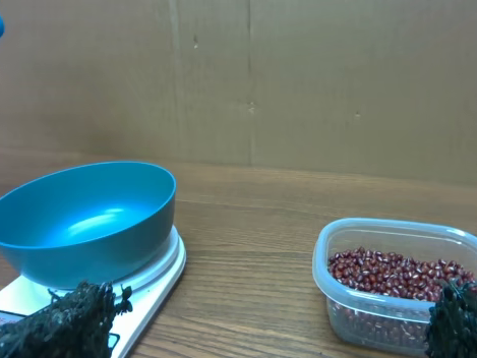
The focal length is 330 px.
Nudging the blue bowl @ x=77, y=228 so it sits further from the image's vertical centre line means moving it which way, right or left?
left
For someone behind the camera facing the same way, is the blue bowl @ x=77, y=228 on their left-hand side?
yes
